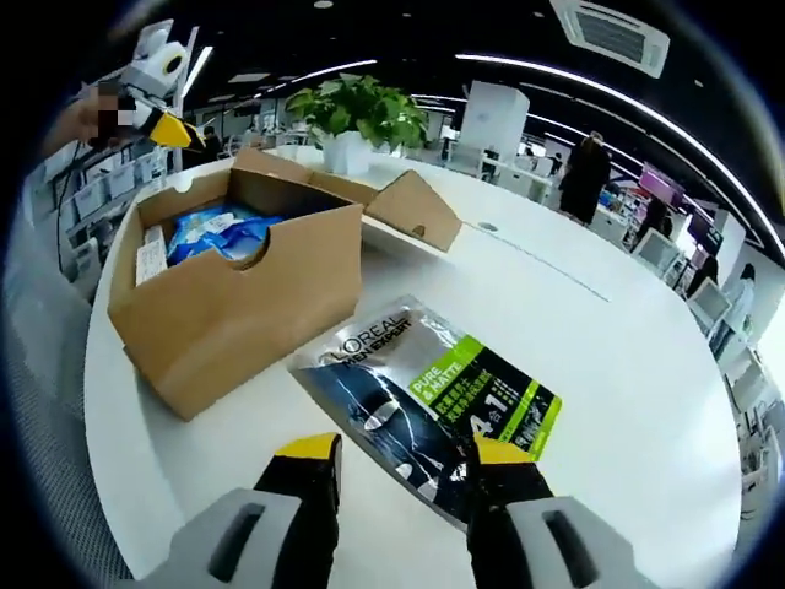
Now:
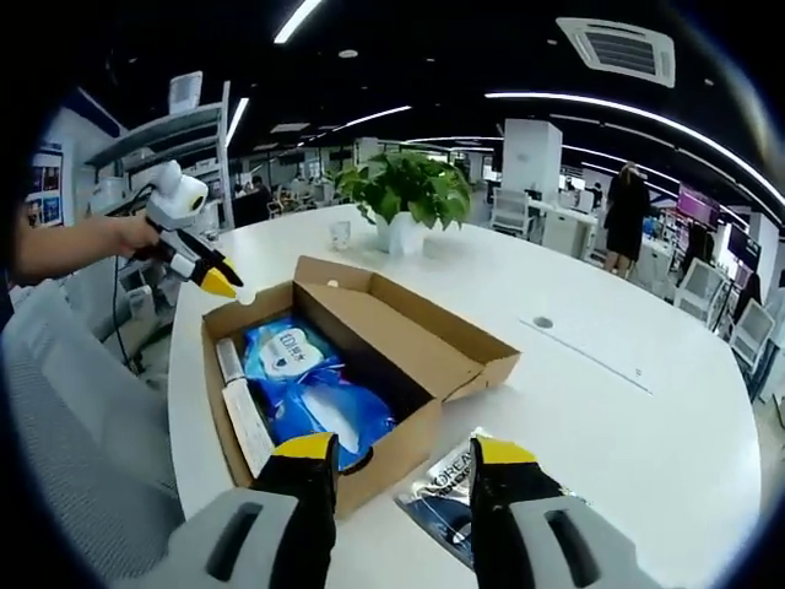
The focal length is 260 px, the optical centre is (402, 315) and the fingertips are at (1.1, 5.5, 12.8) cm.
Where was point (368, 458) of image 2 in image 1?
[265, 247]
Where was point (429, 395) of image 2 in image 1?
[349, 202]
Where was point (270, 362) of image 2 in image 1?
[194, 237]
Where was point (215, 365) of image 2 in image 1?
[139, 241]
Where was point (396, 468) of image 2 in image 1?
[297, 311]
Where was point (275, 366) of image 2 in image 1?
[198, 238]
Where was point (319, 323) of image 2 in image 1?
[250, 202]
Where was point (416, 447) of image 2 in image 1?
[327, 296]
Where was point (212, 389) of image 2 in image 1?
[126, 255]
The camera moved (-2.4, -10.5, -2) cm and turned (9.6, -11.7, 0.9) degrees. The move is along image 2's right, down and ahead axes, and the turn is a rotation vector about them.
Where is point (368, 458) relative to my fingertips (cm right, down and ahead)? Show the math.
Same point in image 1: (265, 247)
Lens distortion: too large to triangulate
Depth by eye ≈ 15.1 cm
Right of the camera ≈ -2.2 cm
Down from the camera ≈ 9.3 cm
Offset = (right, down, depth) - fingertips = (-2.2, 9.3, 15.1) - (1.1, 5.5, 12.8) = (-3.3, 3.8, 2.3) cm
Between the fingers? no
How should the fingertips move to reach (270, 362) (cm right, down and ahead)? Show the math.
Same point in image 1: (194, 237)
Lens distortion: too large to triangulate
Depth by eye ≈ 29.5 cm
Right of the camera ≈ -16.7 cm
Down from the camera ≈ 5.9 cm
Offset = (right, down, depth) - fingertips = (-16.7, 5.9, 29.5) - (1.1, 5.5, 12.8) = (-17.8, 0.4, 16.7) cm
Between the fingers? no
